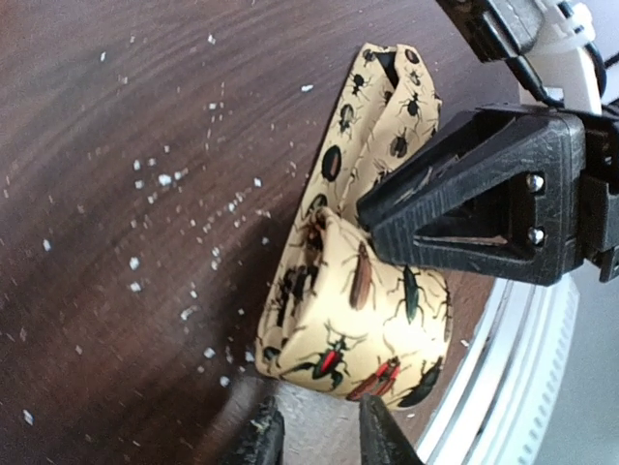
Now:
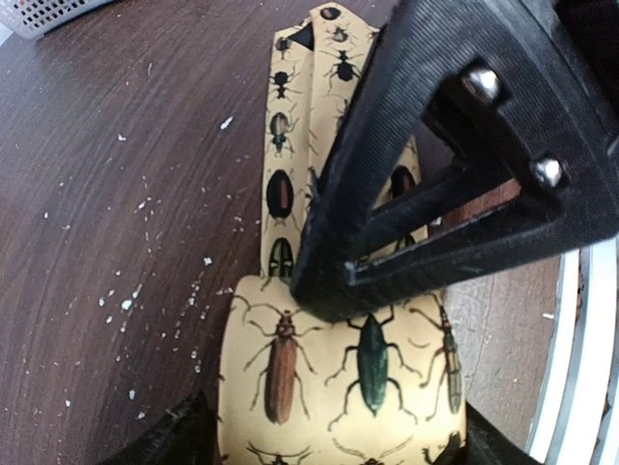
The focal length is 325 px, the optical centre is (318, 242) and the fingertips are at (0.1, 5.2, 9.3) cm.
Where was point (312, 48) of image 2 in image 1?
[389, 74]
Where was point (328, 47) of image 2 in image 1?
[408, 84]
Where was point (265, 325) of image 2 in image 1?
[353, 243]
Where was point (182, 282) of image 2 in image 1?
[228, 187]
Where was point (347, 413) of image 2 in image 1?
[396, 317]
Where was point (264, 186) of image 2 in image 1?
[323, 151]
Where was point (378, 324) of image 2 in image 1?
[412, 273]
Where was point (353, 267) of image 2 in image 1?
[414, 234]
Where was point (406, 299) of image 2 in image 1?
[426, 268]
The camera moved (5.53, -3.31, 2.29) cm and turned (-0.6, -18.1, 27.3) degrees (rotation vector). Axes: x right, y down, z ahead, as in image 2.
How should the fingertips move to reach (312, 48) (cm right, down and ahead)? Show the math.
In image 1: (389, 74)
Lens distortion: large, but it mostly cancels out here
Corrected for the turn = (389, 74) rotated by (0.6, 18.1, -27.3) degrees = (405, 15)
Parallax in x = 405 − 312 = 93 px
Pixels from centre = 405 − 318 = 87 px
Depth = (focal length × move right − pixels from centre × move ahead) ÷ parallax = (325 × 5.53 − 87 × 2.29) ÷ 93 = (1797.25 − 199.23) ÷ 93 = 1598.02 ÷ 93 = 17.2 cm
Right of the camera ≈ -0.4 cm
Down from the camera ≈ -11.6 cm
Offset = (right, down, depth) − fingertips = (-0.4, -11.6, 17.2) − (0.1, 5.2, 9.3) = (-0.5, -16.8, 7.9) cm
Between the fingers? no
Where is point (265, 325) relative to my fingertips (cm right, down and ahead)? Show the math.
In image 1: (353, 243)
Lens distortion: small
Corrected for the turn = (353, 243) rotated by (0.6, 18.1, -27.3) degrees = (455, 196)
Parallax in x = 455 − 265 = 190 px
Pixels from centre = 455 − 318 = 137 px
Depth = (focal length × move right − pixels from centre × move ahead) ÷ parallax = (325 × 5.53 − 137 × 2.29) ÷ 190 = (1797.25 − 313.73) ÷ 190 = 1483.52 ÷ 190 = 7.8 cm
Right of the camera = (x − centre x) × depth ÷ focal length = (265 − 318) × 7.8 ÷ 325 = -1.3 cm
Down from the camera = (y − centre y) × depth ÷ focal length = (325 − 242) × 7.8 ÷ 325 = 2.0 cm
Offset = (right, down, depth) − fingertips = (-1.3, 2.0, 7.8) − (0.1, 5.2, 9.3) = (-1.4, -3.2, -1.5) cm
Between the fingers? no
